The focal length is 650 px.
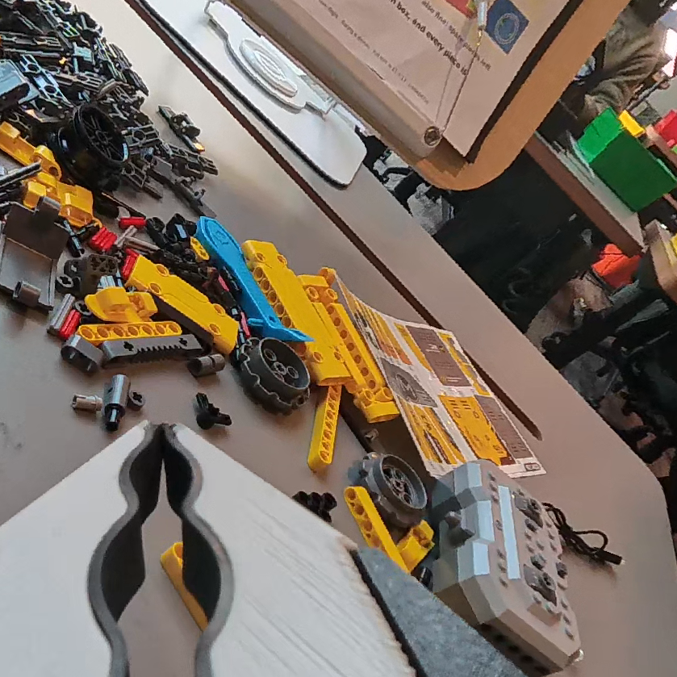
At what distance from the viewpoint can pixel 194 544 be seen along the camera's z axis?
9.6cm

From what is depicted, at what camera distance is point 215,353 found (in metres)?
0.285

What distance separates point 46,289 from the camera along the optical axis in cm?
24.2

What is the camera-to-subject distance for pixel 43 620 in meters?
0.071
